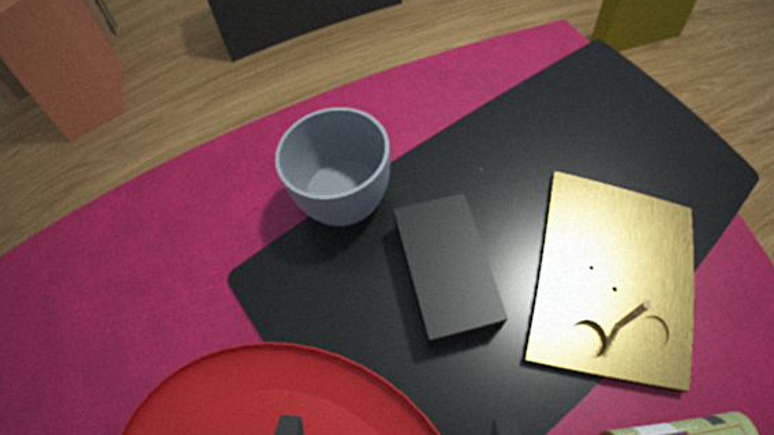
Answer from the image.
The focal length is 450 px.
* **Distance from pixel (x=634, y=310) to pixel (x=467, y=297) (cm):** 12
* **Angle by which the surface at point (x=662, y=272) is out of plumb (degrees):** 90
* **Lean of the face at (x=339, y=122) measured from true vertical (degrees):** 2
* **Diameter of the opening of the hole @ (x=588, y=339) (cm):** 3
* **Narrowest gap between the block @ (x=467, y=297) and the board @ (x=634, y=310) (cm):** 2
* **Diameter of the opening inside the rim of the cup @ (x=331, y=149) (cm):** 8
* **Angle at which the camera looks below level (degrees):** 60
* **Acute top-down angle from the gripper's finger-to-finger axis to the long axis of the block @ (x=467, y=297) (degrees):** 76
